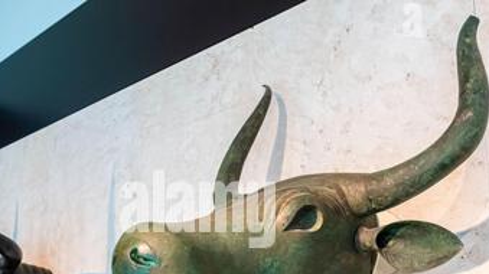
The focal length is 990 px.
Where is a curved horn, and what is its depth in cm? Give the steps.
Location: (447, 143)
Edge pixels: (375, 212), (478, 19)
Apparent span = sqrt((478 - 375)^2 + (212 - 19)^2) = 219 px
Physical span: about 32.2 cm
Distance from the camera = focal length * physical span / apparent span = 990 * 32.2 / 219 = 145.6 cm
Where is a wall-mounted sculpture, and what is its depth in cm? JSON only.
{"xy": [303, 248], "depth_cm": 151.3}
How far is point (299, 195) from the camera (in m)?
1.527
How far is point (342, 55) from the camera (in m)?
1.879
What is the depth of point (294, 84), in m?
1.979
